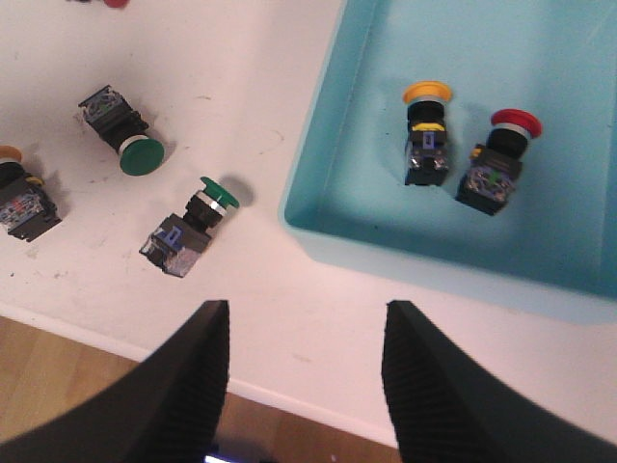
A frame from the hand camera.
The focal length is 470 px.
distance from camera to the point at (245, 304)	36.7 cm
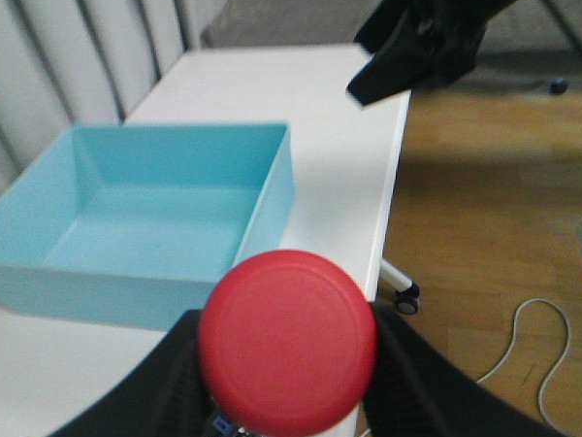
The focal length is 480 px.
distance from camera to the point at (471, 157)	183.6 cm
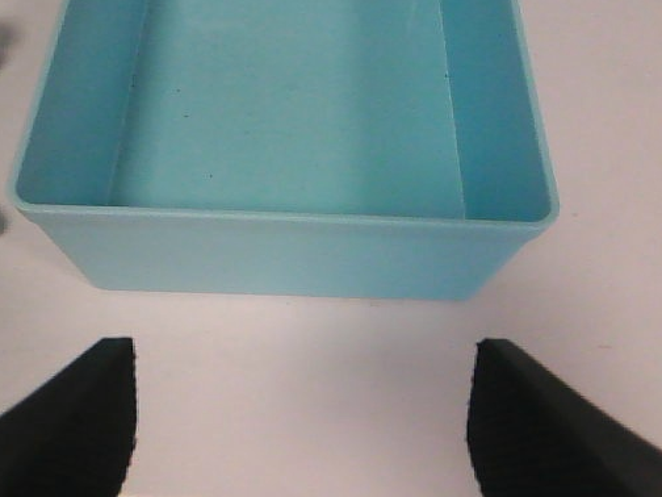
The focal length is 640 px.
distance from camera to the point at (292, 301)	36.1 cm
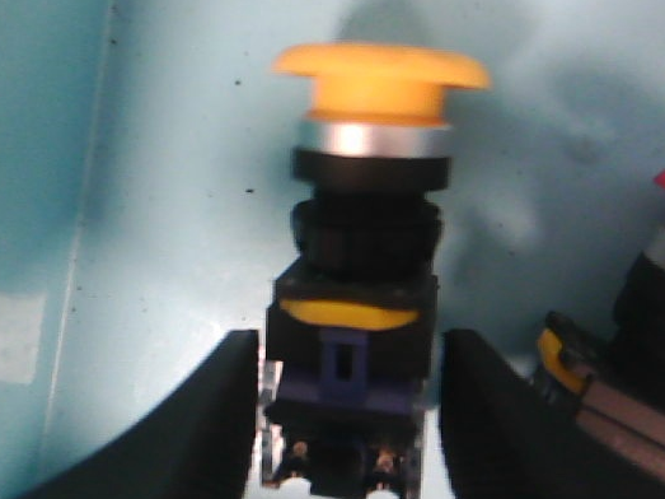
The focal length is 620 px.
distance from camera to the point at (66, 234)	14.9 cm
